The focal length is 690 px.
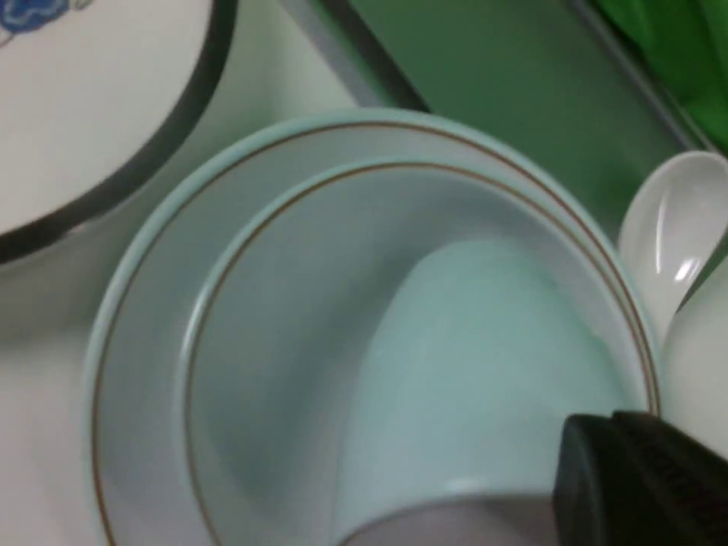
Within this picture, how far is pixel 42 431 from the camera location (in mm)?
189

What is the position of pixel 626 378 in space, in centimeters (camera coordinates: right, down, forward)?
(8.6, 3.5, 22.7)

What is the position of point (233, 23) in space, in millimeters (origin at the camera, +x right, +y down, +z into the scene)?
(-40, -76, 212)

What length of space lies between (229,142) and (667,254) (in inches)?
6.26

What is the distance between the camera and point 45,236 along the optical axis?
0.590 feet

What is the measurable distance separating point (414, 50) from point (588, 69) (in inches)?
2.95

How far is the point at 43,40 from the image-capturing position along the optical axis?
8.17 inches

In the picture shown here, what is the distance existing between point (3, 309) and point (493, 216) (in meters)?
0.15

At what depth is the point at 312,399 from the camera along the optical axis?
0.682 ft

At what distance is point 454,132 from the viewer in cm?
22.9

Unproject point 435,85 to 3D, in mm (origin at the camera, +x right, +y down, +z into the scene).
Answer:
(26, -69, 255)

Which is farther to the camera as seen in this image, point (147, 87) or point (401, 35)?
point (401, 35)

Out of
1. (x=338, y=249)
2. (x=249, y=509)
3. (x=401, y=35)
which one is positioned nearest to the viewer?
(x=249, y=509)

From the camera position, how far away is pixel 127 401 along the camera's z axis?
0.597 feet

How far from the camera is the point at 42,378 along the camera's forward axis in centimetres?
19.2

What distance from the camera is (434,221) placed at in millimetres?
227

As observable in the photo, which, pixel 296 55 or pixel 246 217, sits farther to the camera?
pixel 296 55

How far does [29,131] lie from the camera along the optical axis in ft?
0.65

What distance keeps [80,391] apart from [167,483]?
0.04 m

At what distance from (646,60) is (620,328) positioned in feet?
0.39

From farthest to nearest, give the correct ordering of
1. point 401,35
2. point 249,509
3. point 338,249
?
1. point 401,35
2. point 338,249
3. point 249,509

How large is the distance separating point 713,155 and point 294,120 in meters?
0.15

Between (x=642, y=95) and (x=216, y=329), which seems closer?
(x=216, y=329)
